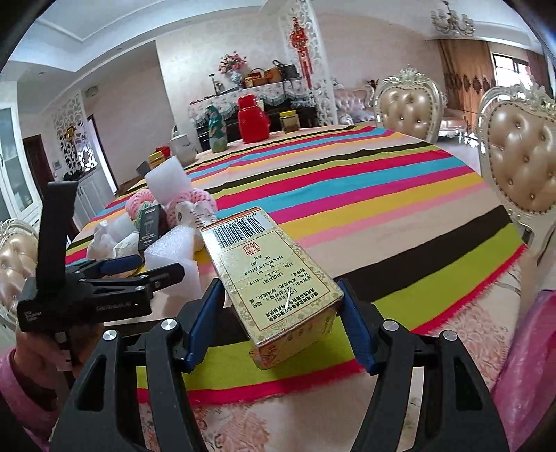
Camera-to-spot at (135, 97) range? Reply in plain English.
From the lens, the spot at (135, 97) is about 263.5 centimeters away.
Depth check: is the spot at (347, 102) in front of the spot at (372, 215) from the camera's point of view? Return a boolean.
False
Between the spot at (223, 173) and the spot at (277, 256), which is at greater depth? Reply in plain English.
For the spot at (223, 173) versus the spot at (277, 256), the deeper object is the spot at (223, 173).
Can you tell how far the spot at (295, 397) is from the camera? Reply in plain English.
The spot at (295, 397) appears at a camera distance of 11.7 centimeters.
How far off is the spot at (312, 404) from whoever took this picture? Reply in plain English.
The estimated depth of the spot at (312, 404) from the camera is 11.1 centimeters.
